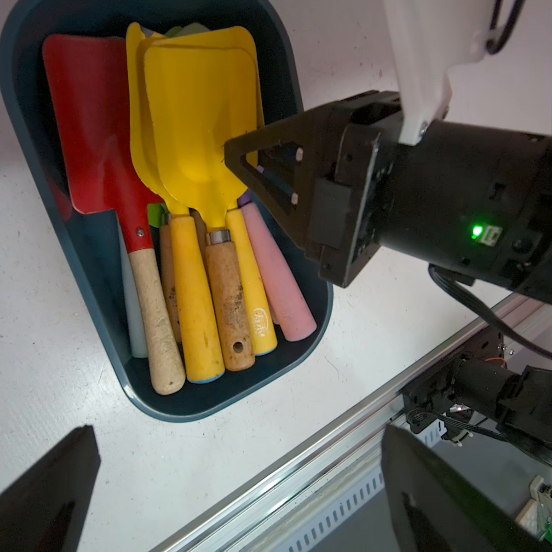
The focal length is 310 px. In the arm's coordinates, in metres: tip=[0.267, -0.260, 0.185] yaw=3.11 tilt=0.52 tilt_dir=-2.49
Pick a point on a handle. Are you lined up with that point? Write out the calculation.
Handle: at (203, 355)
Where the gripper would land: (163, 329)
Offset right in the image ~ 0.021 m
Offset up in the image ~ -0.014 m
Image right, in the arm's axes = (cos(yaw), sin(yaw)) = (cos(3.11), sin(3.11)) = (-1.000, 0.032)
Image up, in the arm's axes = (-sin(yaw), cos(yaw)) = (-0.032, -1.000)
Move = offset right * image right + offset up * image up = 0.021 * (-1.000, 0.032) + (-0.014) * (-0.032, -1.000) = (-0.021, 0.015) m
Target = tip + move = (0.267, -0.260) + (-0.021, 0.015) = (0.246, -0.245) m
Distance to move = sqrt((-0.021)**2 + 0.015**2) = 0.026 m
Lined up (within 0.02 m)? 0.026 >= 0.02, so no
